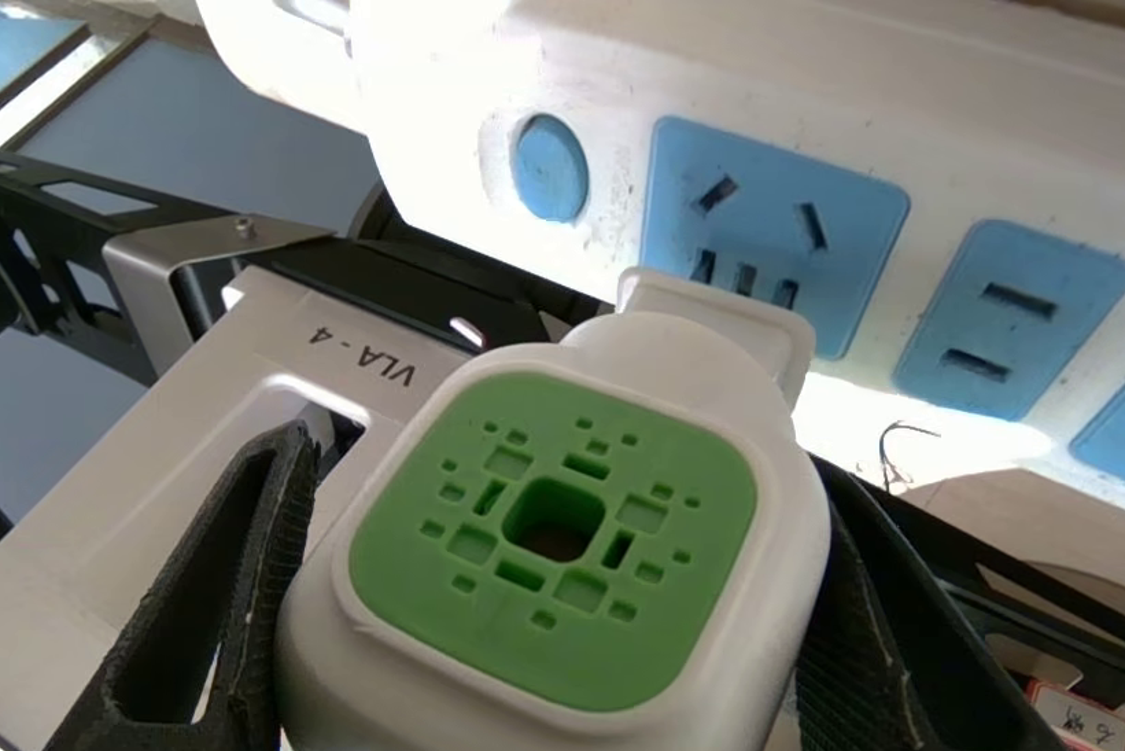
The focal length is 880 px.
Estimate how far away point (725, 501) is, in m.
0.095
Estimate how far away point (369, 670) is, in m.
0.092
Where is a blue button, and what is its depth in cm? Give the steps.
Position in the image: (546, 153)
Endpoints: (550, 116), (550, 220)
Size in the image = 220 − 116 = 104 px
Physical size ≈ 1.8 cm
Depth = focal length × physical size / size in the image = 880 × 1.8 / 104 = 15.2 cm
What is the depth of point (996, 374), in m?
0.128
